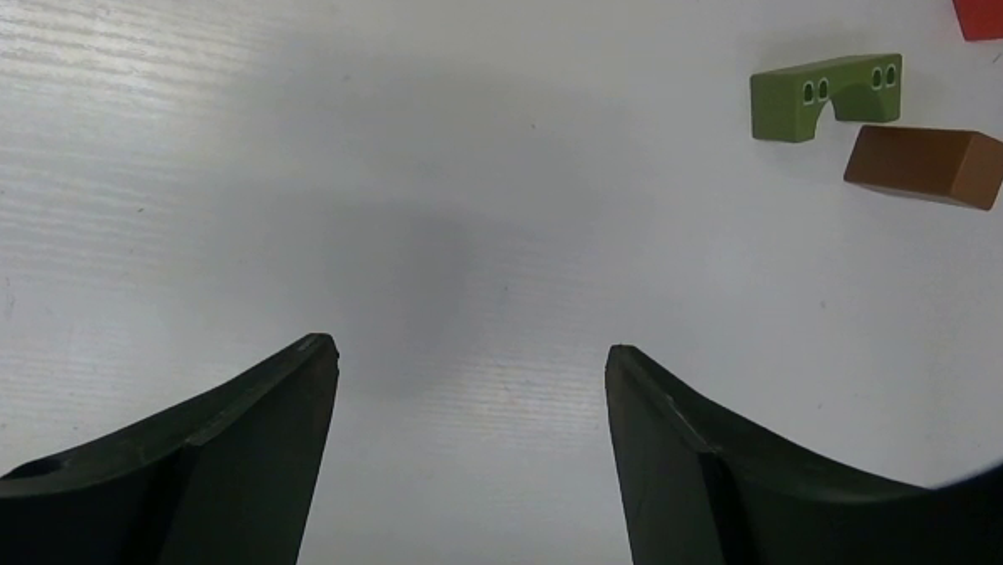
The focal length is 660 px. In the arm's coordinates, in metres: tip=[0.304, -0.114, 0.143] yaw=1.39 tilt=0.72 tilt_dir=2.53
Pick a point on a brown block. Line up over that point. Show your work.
Brown block: pixel (939, 163)
Going straight down, the gripper lands at: (371, 246)
Error right in the image ≈ 0.246 m
Error up in the image ≈ 0.034 m
Image right, in the arm's axes = (cos(yaw), sin(yaw)) = (cos(1.39), sin(1.39)) = (0.180, 0.984)
Image up, in the arm's axes = (-sin(yaw), cos(yaw)) = (-0.984, 0.180)
Move = error right · image right + error up · image up = 0.246 · (0.180, 0.984) + 0.034 · (-0.984, 0.180) = (0.011, 0.248) m
New position = tip + move = (0.304, -0.114) + (0.011, 0.248) = (0.315, 0.134) m
Distance to move = √(0.011² + 0.248²) = 0.248 m
Already lined up (within 0.02 m)? 0.248 ≥ 0.02, so no
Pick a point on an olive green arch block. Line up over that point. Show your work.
Olive green arch block: pixel (861, 86)
Going straight down, the gripper lands at: (371, 246)
Error right in the image ≈ 0.219 m
Error up in the image ≈ 0.068 m
Image right, in the arm's axes = (cos(yaw), sin(yaw)) = (cos(1.39), sin(1.39)) = (0.180, 0.984)
Image up, in the arm's axes = (-sin(yaw), cos(yaw)) = (-0.984, 0.180)
Move = error right · image right + error up · image up = 0.219 · (0.180, 0.984) + 0.068 · (-0.984, 0.180) = (-0.027, 0.228) m
New position = tip + move = (0.304, -0.114) + (-0.027, 0.228) = (0.277, 0.114) m
Distance to move = √((-0.027)² + 0.228²) = 0.230 m
Already lined up (within 0.02 m)? 0.230 ≥ 0.02, so no
